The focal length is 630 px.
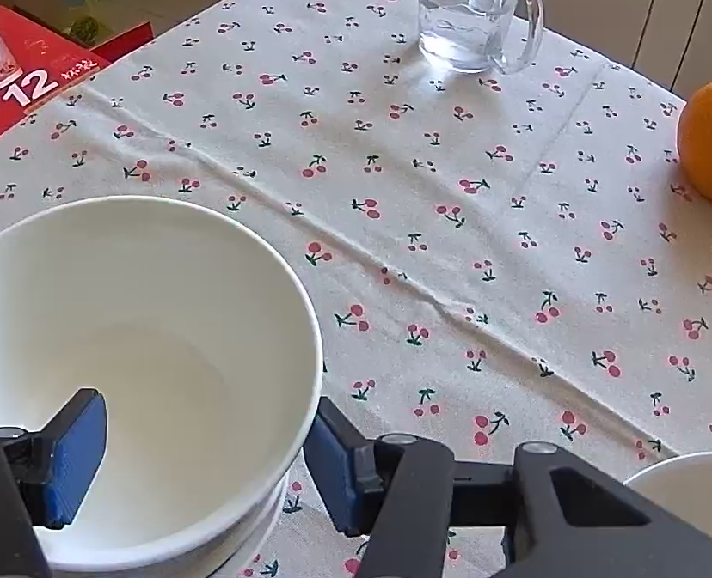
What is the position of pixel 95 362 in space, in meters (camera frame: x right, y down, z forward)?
(-0.071, 0.021, 0.166)

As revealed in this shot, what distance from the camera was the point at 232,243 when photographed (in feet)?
0.529

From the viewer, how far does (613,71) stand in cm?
45.2

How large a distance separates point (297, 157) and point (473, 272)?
0.122 m

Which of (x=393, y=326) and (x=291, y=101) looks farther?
(x=291, y=101)

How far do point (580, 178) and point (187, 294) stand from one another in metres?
0.287

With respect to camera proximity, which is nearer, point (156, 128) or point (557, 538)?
point (557, 538)

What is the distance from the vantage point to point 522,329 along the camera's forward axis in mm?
308

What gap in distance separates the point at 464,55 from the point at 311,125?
0.127 meters

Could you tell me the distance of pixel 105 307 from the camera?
167mm

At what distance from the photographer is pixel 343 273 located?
318 mm

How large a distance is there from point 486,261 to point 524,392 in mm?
76

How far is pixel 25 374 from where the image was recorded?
156 millimetres

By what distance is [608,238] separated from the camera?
1.148 ft

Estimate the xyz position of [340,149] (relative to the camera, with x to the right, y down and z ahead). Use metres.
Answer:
(-0.008, -0.082, 0.372)

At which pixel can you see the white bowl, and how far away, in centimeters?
[138, 322], 17.0 centimeters

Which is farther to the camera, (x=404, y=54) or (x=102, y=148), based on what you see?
(x=404, y=54)

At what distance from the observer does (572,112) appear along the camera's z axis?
418 mm
